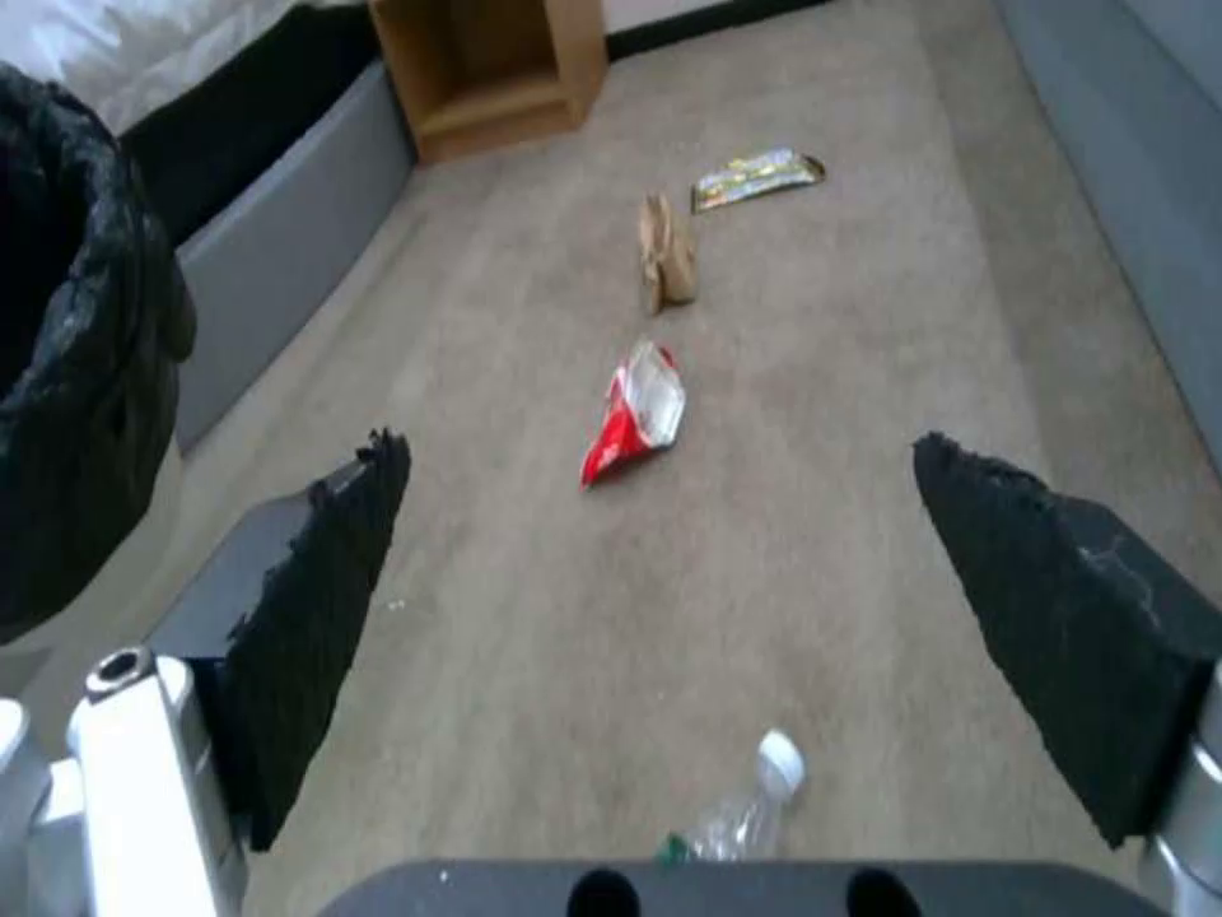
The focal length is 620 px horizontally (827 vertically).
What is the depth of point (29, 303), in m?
0.410
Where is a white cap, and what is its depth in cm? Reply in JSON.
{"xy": [778, 749], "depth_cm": 41.9}
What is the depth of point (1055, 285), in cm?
66.0
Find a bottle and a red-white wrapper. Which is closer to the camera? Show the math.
Bottle: at (740, 829), depth ≈ 41.2 cm
Red-white wrapper: at (647, 396), depth ≈ 67.7 cm
Compare the depths: 41.2 < 67.7
Answer: bottle
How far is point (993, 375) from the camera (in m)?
0.612
